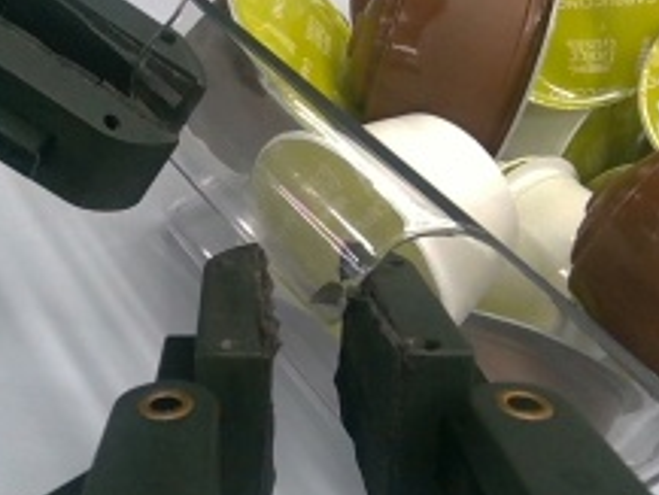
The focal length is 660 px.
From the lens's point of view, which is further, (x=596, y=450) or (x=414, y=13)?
(x=414, y=13)

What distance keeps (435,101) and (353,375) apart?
0.176ft

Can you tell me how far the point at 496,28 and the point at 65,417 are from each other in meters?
0.14

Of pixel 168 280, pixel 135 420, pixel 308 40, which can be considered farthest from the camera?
pixel 168 280

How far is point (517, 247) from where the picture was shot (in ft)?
0.38

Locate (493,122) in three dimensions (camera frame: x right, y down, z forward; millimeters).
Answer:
(26, -20, 113)

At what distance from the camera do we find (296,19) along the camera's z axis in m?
0.14

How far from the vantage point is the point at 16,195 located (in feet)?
0.72

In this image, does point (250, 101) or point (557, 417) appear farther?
point (250, 101)

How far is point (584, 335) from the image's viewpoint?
3.50 inches

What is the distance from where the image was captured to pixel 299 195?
0.10m

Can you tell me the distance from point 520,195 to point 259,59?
51mm

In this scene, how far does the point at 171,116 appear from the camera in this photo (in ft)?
0.35

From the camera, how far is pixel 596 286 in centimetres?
10.4

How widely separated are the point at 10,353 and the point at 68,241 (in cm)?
4.3

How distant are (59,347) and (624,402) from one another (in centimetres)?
15.4

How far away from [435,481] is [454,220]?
0.120ft

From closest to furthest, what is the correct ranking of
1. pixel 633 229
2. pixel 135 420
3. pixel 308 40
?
1. pixel 135 420
2. pixel 633 229
3. pixel 308 40

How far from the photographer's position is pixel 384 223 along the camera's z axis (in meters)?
0.10

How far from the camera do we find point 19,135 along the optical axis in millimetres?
100

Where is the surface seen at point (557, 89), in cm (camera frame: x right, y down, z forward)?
(5.5, -3.9, 17.1)

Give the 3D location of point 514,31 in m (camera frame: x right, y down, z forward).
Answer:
(0.029, -0.034, 0.110)

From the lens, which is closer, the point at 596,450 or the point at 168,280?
the point at 596,450
